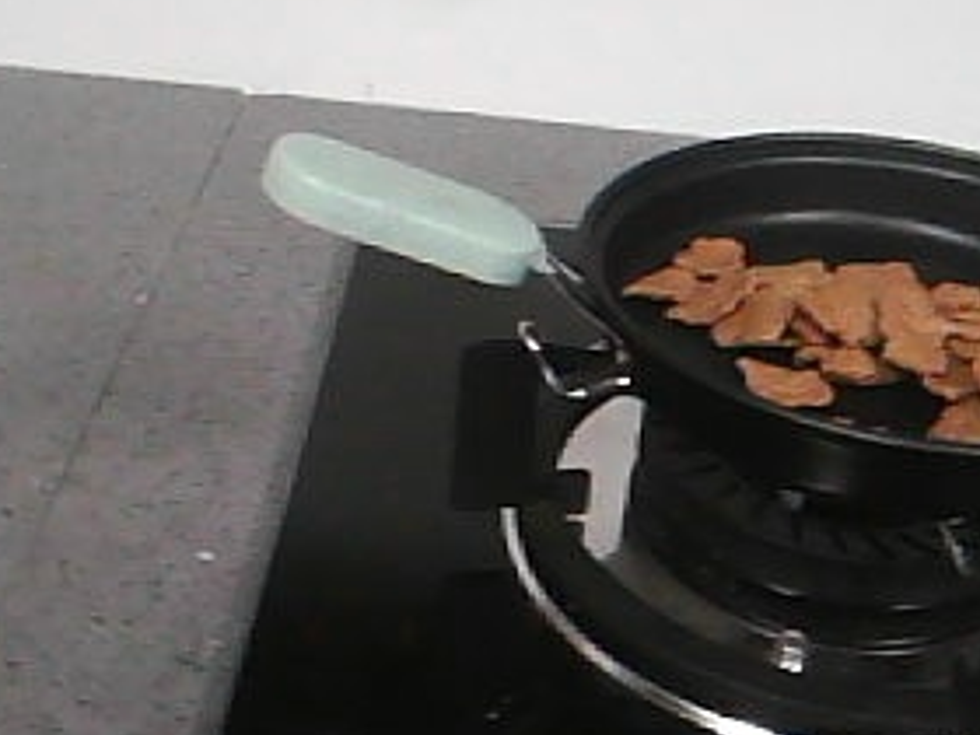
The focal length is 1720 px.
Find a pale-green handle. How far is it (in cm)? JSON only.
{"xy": [348, 190], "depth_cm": 37.3}
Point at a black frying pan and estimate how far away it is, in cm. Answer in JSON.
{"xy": [799, 197], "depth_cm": 49.7}
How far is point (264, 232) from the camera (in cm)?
59.6
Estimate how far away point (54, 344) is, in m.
0.522
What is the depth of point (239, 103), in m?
0.685
